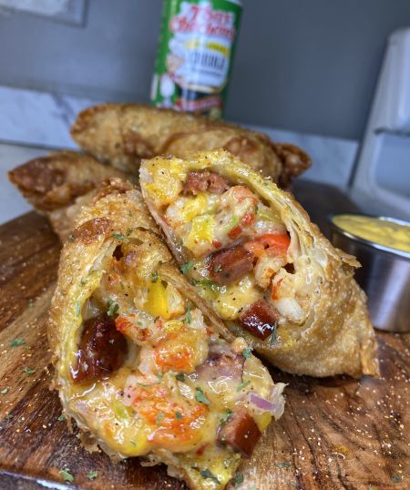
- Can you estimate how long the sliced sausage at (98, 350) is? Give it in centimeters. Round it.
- about 2 cm
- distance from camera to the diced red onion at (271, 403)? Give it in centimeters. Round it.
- about 27 cm
